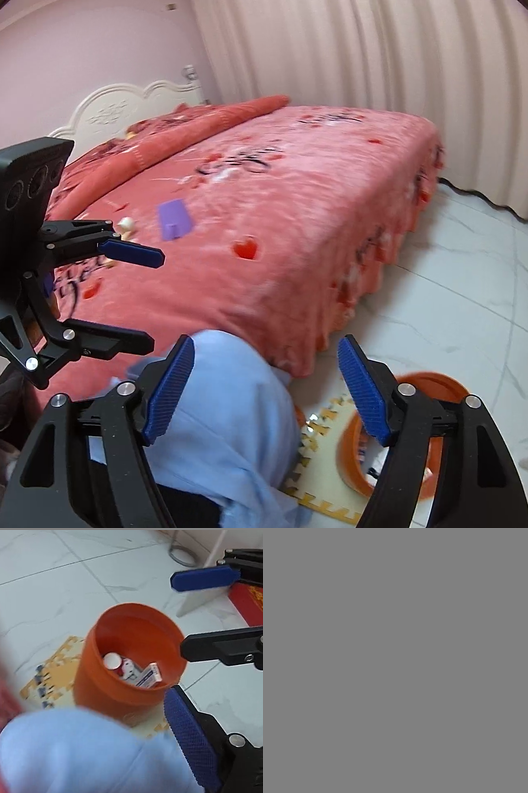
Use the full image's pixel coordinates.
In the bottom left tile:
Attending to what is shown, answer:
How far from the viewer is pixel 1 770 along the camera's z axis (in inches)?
7.74

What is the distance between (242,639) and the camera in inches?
5.02

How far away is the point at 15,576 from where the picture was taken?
0.951 meters

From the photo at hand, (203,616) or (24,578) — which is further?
(203,616)

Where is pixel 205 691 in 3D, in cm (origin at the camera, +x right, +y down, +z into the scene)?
(29.6, 12.3, 92.4)

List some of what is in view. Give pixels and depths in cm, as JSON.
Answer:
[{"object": "yellow puzzle mat", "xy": [49, 678], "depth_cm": 75.7}, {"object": "small white box", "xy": [148, 676], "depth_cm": 68.4}, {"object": "blue-clad knee", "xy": [96, 783], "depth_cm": 17.8}, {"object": "red box", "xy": [260, 603], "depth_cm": 112.5}, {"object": "white tile floor", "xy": [76, 549], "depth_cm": 116.2}, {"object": "orange bin", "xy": [131, 658], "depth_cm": 73.4}]

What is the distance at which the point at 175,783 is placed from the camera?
0.617 feet

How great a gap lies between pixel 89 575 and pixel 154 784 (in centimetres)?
105.2

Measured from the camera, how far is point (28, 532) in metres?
1.141

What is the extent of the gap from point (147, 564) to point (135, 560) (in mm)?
69

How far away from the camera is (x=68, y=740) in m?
0.206

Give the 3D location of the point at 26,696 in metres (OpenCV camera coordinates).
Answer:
(-0.332, 0.120, 0.718)

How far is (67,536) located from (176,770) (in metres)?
1.345

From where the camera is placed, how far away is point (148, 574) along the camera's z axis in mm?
1211

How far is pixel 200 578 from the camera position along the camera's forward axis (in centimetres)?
18.4

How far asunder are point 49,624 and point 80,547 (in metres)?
0.569

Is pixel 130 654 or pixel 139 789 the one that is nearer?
pixel 139 789

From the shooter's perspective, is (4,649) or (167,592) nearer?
(4,649)
